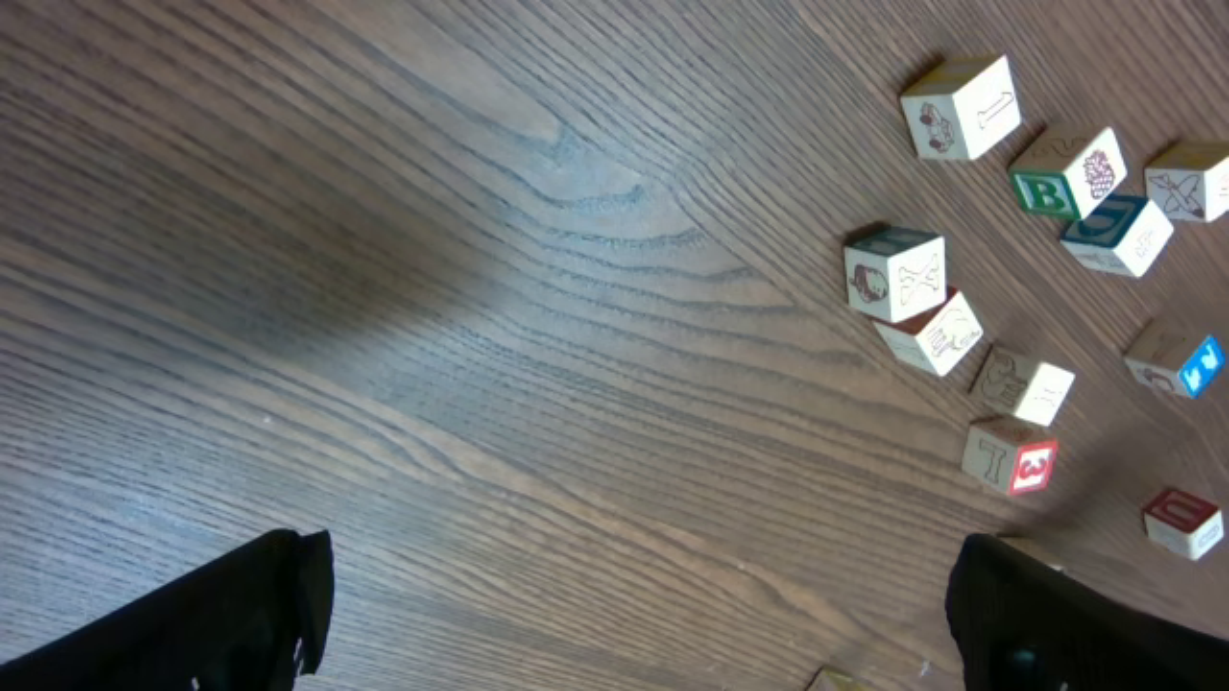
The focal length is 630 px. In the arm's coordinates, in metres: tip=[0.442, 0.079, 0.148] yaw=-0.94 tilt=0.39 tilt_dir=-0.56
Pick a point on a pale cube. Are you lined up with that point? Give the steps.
Pale cube: at (963, 106)
Where the gripper would land: (466, 313)
Error right in the picture ≈ 0.197 m
Error up in the picture ≈ 0.078 m
Picture right, in the arm's axes = (cos(yaw), sin(yaw)) = (cos(-0.94), sin(-0.94)) = (0.590, -0.808)
Picture up, in the arm's axes = (-sin(yaw), cos(yaw)) = (0.808, 0.590)
Move = error right × picture right + error up × picture up = 0.197 × (0.590, -0.808) + 0.078 × (0.808, 0.590) = (0.179, -0.113) m
Target = tip + move = (0.442, 0.079) + (0.179, -0.113) = (0.621, -0.034) m
Distance to move = √(0.179² + (-0.113)²) = 0.212 m
Lined up (within 0.02 m)? 0.212 ≥ 0.02, so no
